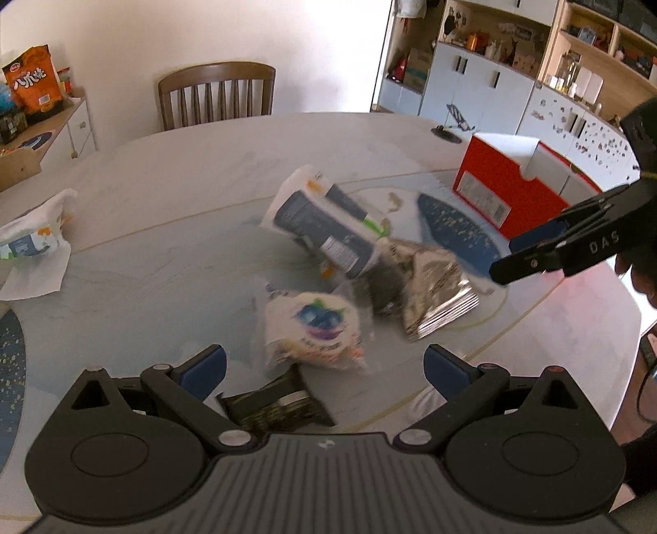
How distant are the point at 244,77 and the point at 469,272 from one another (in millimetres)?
1095

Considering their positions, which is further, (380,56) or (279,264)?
(380,56)

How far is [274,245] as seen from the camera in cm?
32.7

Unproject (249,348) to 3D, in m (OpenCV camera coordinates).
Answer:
(-0.063, 0.062, 0.243)

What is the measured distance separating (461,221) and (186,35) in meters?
1.12

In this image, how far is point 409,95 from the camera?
2.55 meters

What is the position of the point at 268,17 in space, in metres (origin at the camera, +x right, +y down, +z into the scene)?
(-0.221, -0.992, 0.862)

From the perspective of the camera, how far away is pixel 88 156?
433 mm

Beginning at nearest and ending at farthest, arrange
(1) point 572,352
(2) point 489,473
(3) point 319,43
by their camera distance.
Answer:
(2) point 489,473 < (1) point 572,352 < (3) point 319,43

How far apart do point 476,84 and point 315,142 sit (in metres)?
2.21

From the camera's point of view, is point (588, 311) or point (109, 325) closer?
point (109, 325)

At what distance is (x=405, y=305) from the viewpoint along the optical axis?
10.63 inches

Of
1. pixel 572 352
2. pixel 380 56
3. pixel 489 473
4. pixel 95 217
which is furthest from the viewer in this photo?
pixel 380 56

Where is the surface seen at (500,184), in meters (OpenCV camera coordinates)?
(0.255, -0.130, 0.381)

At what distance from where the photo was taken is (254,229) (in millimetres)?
342

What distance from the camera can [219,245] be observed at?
0.32 m

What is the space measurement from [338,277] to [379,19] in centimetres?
139.4

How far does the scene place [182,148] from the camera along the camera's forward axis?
463mm

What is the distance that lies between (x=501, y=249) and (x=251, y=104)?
1101mm

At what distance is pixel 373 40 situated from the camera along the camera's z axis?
1107 mm

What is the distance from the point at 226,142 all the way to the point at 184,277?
12.29 inches

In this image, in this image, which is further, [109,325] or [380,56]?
[380,56]

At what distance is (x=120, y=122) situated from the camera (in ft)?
2.91
